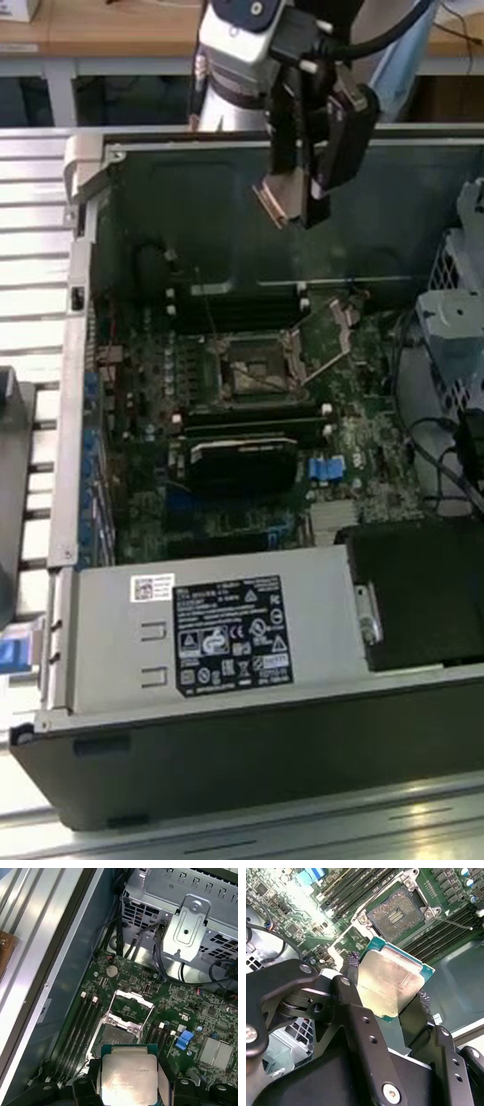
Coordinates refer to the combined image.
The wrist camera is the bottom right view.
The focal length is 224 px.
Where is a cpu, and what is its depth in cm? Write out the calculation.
Pixel: (389, 981)
Edges: (359, 964), (413, 997)
Apparent size = √((413 - 359)² + (997 - 964)²) = 63 px
Real size ≈ 4.2 cm
Distance from the camera = focal length × real size / apparent size = 224 × 4.2 / 63 = 14.9 cm
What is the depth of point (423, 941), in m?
0.308
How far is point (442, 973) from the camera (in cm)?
30.4
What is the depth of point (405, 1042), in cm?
13.9
